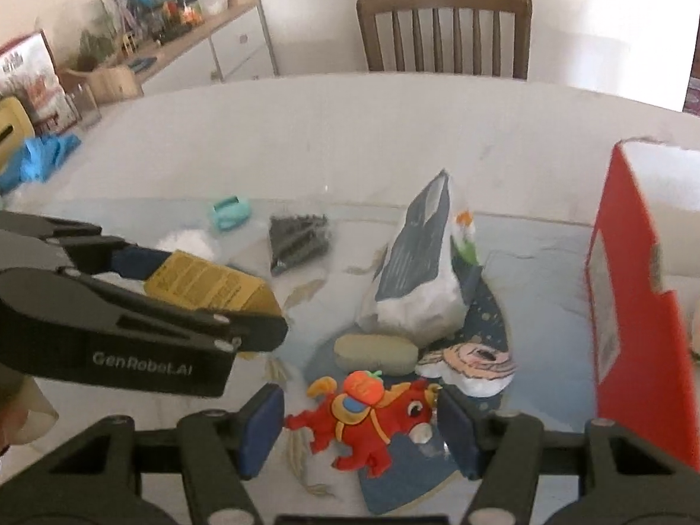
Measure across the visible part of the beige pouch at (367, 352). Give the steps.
True size ≈ 5.1 cm
Endpoints: (333, 350), (417, 357)
Size in pixels = sqrt((417 - 333)^2 + (357 - 350)^2) = 84 px
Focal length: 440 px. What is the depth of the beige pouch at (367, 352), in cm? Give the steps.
Distance = focal length * true size / size in pixels = 440 * 5.1 / 84 = 26.7 cm
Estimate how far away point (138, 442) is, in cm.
8.1
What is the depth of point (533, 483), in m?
0.067
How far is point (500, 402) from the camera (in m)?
0.250
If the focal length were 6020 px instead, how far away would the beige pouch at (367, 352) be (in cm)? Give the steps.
Distance = focal length * true size / size in pixels = 6020 * 5.1 / 84 = 365.5 cm
